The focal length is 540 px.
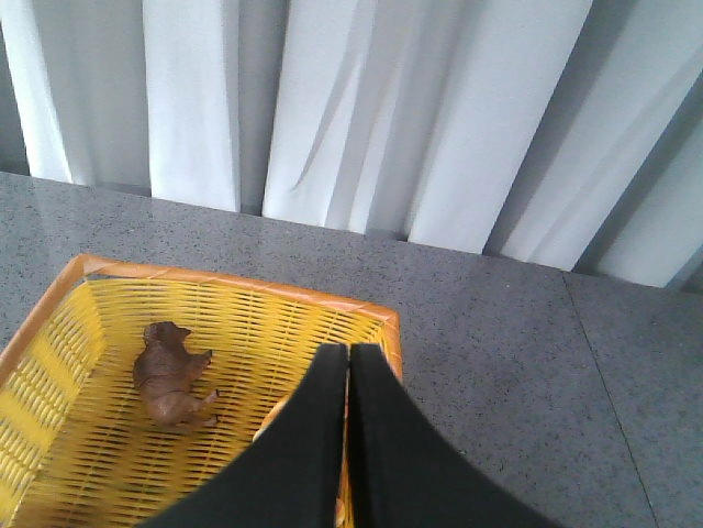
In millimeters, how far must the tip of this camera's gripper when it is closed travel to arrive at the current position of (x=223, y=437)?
353

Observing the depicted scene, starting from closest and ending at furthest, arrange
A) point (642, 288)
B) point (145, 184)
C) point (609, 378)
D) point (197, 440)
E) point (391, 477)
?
1. point (391, 477)
2. point (197, 440)
3. point (609, 378)
4. point (145, 184)
5. point (642, 288)

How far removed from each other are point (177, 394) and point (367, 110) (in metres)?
0.32

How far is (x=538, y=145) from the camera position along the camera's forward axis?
0.59 metres

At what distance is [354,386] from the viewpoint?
0.299 ft

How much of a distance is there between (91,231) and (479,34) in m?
0.44

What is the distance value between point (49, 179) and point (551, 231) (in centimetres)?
59.0

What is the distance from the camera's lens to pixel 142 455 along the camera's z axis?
0.41 meters

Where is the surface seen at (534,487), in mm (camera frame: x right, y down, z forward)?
(160, 203, 468)

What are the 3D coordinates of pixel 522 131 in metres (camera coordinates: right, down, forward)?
(0.176, -0.121, 0.549)

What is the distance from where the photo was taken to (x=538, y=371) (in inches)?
22.25

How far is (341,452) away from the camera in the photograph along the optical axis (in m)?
0.09

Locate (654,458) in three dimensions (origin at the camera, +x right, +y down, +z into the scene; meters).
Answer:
(0.290, 0.195, 0.516)

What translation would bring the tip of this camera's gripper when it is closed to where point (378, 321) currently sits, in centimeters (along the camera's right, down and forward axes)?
(2.5, 3.2, 37.7)

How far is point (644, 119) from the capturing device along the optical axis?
54.1cm

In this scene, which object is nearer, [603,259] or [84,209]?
[84,209]

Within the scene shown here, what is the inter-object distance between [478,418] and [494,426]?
0.053 ft

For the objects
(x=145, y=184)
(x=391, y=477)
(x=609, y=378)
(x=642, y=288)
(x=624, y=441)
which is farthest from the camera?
(x=642, y=288)

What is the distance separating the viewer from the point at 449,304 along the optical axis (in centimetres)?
60.9

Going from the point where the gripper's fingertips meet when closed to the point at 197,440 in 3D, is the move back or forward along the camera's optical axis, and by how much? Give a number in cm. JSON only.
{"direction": "forward", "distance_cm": 31.0}

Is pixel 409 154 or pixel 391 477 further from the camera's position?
pixel 409 154

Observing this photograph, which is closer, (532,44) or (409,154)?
(532,44)

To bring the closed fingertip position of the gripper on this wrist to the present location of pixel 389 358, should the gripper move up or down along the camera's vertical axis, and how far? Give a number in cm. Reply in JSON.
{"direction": "down", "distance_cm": 5.9}

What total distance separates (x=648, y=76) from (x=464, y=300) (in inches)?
11.29

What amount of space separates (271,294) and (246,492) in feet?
1.38

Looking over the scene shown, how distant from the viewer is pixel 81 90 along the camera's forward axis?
56.8 cm

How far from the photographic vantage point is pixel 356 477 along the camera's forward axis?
2.55 inches
